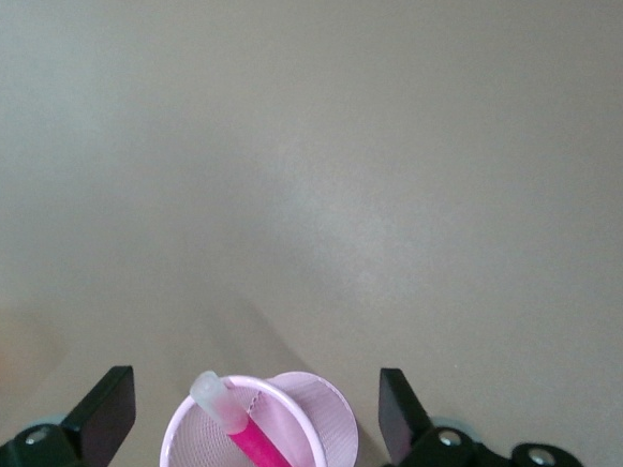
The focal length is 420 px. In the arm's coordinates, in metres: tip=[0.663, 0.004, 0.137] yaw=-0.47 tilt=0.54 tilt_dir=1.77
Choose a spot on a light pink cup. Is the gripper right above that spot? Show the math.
Light pink cup: at (299, 410)
Spot straight below the gripper: (337, 383)
Offset right in the picture ≈ 0.003 m
Offset up in the picture ≈ -0.010 m
Picture right, in the arm's axes = (cos(yaw), sin(yaw)) = (cos(-0.47), sin(-0.47)) = (0.892, -0.453)
Picture up, in the arm's axes = (-sin(yaw), cos(yaw)) = (0.453, 0.892)
Move = offset right · picture right + offset up · picture up = 0.003 · (0.892, -0.453) + (-0.010) · (0.453, 0.892) = (-0.002, -0.010) m
Goal = tip + move = (0.663, 0.004) + (-0.002, -0.010) = (0.661, -0.006) m
Length of the move = √((-0.002)² + (-0.010)²) = 0.010 m
Lined up (within 0.02 m)? 0.010 < 0.02, so yes
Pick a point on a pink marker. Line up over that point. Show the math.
Pink marker: at (209, 391)
Spot straight below the gripper: (337, 383)
Offset right in the picture ≈ -0.035 m
Offset up in the picture ≈ 0.000 m
Picture right, in the arm's axes = (cos(yaw), sin(yaw)) = (cos(-0.47), sin(-0.47)) = (0.892, -0.453)
Picture up, in the arm's axes = (-sin(yaw), cos(yaw)) = (0.453, 0.892)
Move = offset right · picture right + offset up · picture up = -0.035 · (0.892, -0.453) + 0.000 · (0.453, 0.892) = (-0.031, 0.016) m
Goal = tip + move = (0.663, 0.004) + (-0.031, 0.016) = (0.632, 0.020) m
Length of the move = √((-0.031)² + 0.016²) = 0.035 m
Lined up already (within 0.02 m)? 0.035 ≥ 0.02, so no
